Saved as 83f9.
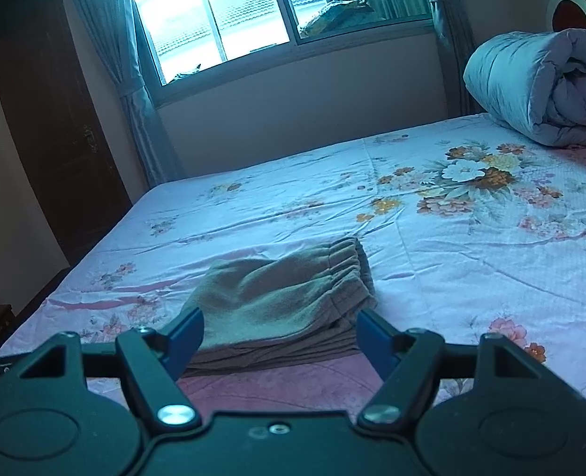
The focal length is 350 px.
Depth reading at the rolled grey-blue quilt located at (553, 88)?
63.0 cm
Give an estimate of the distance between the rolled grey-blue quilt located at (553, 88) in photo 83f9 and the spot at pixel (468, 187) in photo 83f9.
37.8 cm
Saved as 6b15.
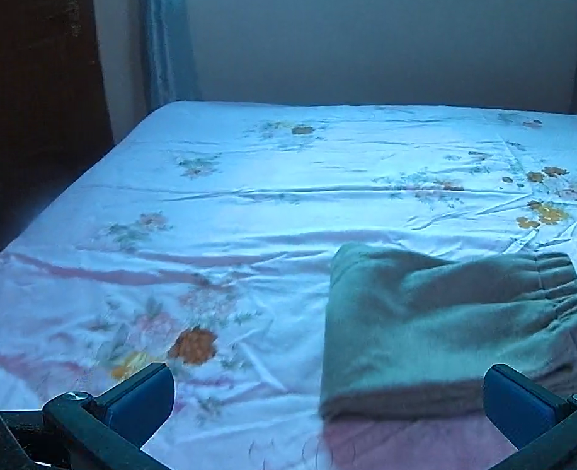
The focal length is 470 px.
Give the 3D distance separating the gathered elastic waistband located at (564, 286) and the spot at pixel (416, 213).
30.2 cm
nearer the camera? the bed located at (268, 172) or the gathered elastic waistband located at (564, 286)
The gathered elastic waistband
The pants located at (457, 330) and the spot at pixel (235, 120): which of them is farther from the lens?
The spot at pixel (235, 120)
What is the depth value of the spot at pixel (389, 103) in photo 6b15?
164.6 cm
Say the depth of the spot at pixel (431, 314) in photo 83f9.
42.0 cm
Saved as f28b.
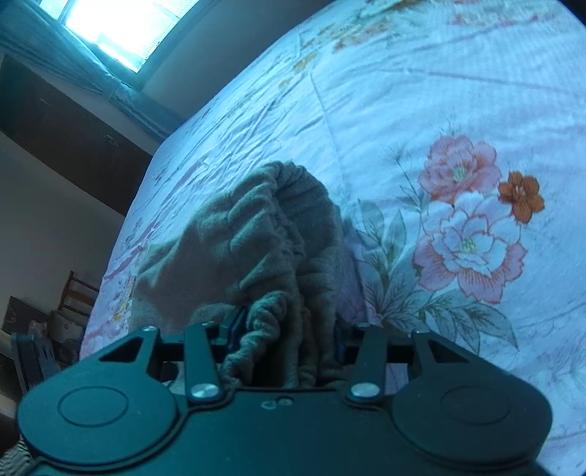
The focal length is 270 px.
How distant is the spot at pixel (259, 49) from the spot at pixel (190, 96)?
52.0 cm
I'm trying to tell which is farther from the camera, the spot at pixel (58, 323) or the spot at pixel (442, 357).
The spot at pixel (58, 323)
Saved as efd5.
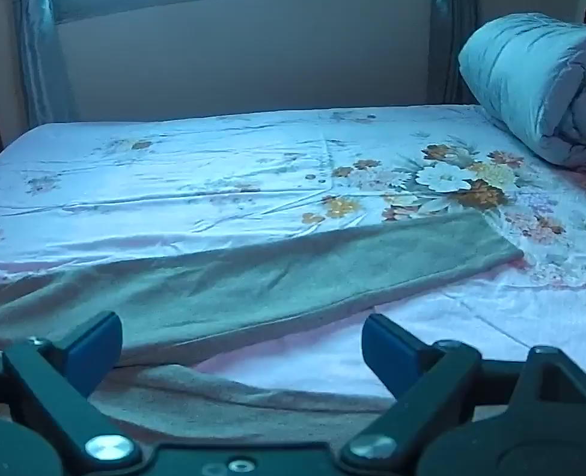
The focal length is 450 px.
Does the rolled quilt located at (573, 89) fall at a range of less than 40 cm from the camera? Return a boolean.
False
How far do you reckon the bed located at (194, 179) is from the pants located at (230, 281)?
36.2 cm
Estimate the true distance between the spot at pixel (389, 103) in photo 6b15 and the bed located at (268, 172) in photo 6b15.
92.2 cm
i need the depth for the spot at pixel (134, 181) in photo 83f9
189.8 cm
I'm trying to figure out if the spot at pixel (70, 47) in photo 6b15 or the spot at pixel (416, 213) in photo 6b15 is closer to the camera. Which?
The spot at pixel (416, 213) in photo 6b15
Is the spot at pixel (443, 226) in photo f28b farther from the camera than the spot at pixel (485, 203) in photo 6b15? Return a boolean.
False
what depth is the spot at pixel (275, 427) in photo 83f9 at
5.5 cm
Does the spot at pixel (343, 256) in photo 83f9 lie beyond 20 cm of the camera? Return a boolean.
True
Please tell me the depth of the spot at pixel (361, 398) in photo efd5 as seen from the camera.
39.6 cm
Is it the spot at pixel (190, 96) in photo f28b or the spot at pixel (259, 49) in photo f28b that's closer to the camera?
The spot at pixel (259, 49) in photo f28b
